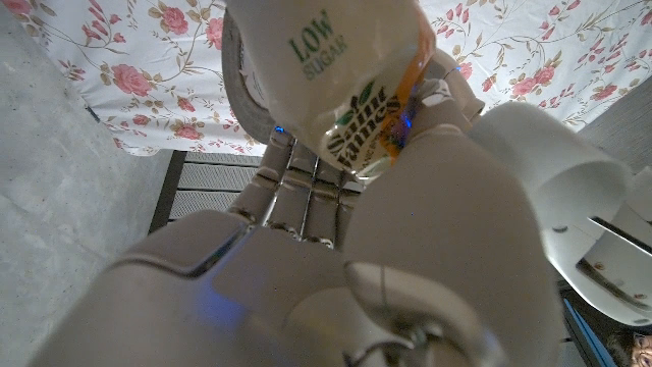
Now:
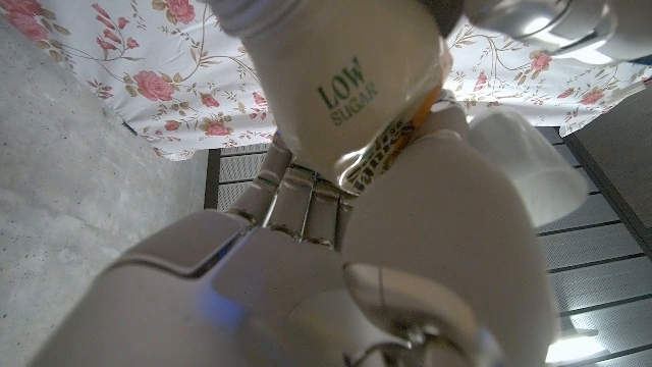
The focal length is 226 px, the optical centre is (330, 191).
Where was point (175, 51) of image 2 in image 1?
[161, 54]
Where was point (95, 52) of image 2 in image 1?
[77, 37]
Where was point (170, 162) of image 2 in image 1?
[128, 156]
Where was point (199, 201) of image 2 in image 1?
[151, 203]
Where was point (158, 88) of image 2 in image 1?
[135, 82]
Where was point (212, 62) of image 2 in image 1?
[195, 72]
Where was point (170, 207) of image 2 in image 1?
[117, 203]
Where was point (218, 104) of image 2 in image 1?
[193, 109]
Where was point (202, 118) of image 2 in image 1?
[174, 119]
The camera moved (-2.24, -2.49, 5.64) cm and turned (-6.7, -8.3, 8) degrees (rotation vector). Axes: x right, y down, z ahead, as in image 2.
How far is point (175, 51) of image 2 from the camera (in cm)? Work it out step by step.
Match in image 1: (161, 54)
Lens distortion: small, but non-square pixels can throw off triangulation
Estimated depth ≈ 48.9 cm
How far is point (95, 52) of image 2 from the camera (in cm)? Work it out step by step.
Match in image 1: (77, 37)
Lens distortion: small, but non-square pixels can throw off triangulation
Estimated depth ≈ 47.5 cm
